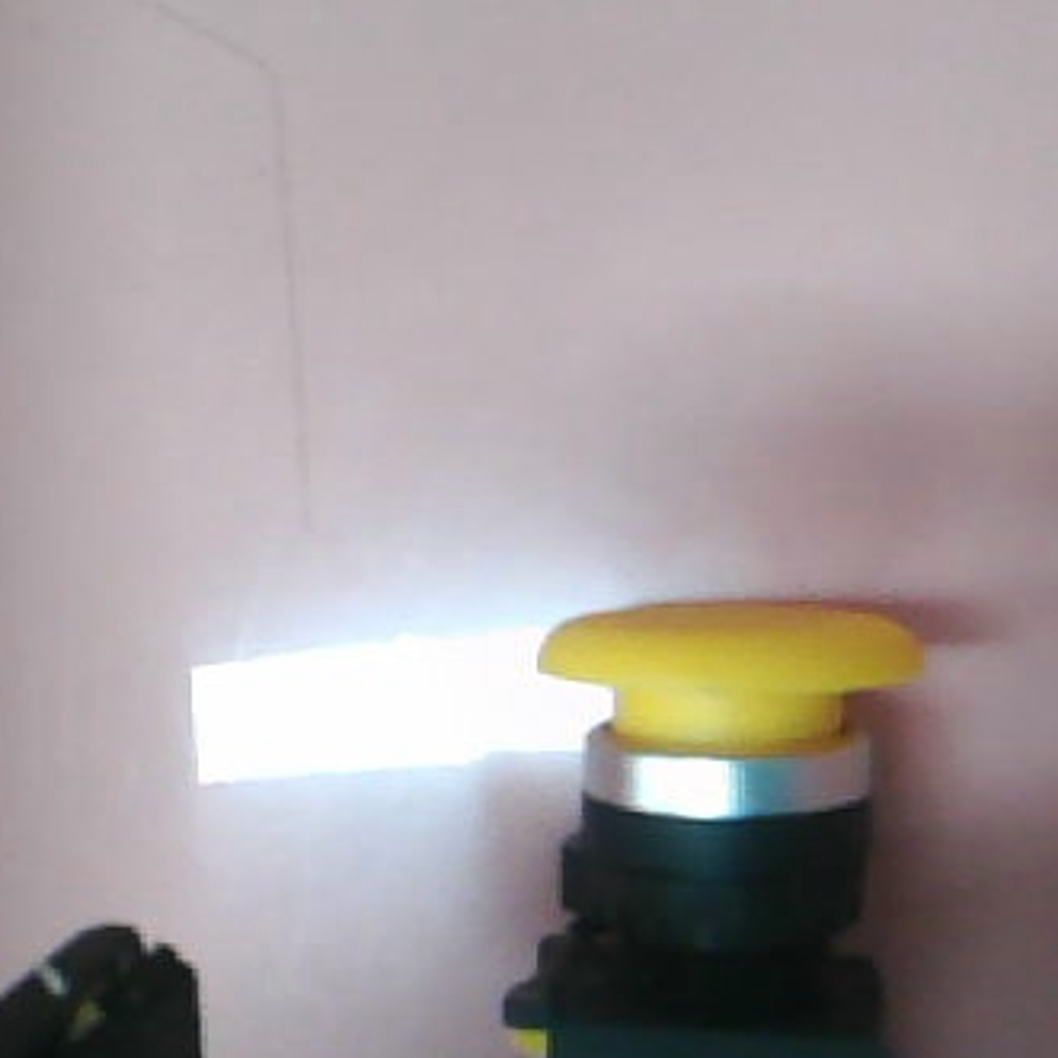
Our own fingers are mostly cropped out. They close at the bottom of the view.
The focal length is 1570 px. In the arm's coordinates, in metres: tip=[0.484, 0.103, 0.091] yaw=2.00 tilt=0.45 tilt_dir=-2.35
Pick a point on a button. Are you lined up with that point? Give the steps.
Button: pixel (714, 989)
Spot straight below the gripper: (707, 950)
Offset right in the image ≈ 0.001 m
Offset up in the image ≈ -0.004 m
Image right, in the arm's axes = (cos(yaw), sin(yaw)) = (cos(2.00), sin(2.00)) = (-0.416, 0.909)
Image up, in the arm's axes = (-sin(yaw), cos(yaw)) = (-0.909, -0.416)
Move = offset right × image right + offset up × image up = 0.001 × (-0.416, 0.909) + (-0.004) × (-0.909, -0.416) = (0.003, 0.003) m
Target = tip + move = (0.484, 0.103) + (0.003, 0.003) = (0.487, 0.106) m
Distance to move = √(0.003² + 0.003²) = 0.004 m
Lined up (within 0.02 m)? 0.004 < 0.02, so yes
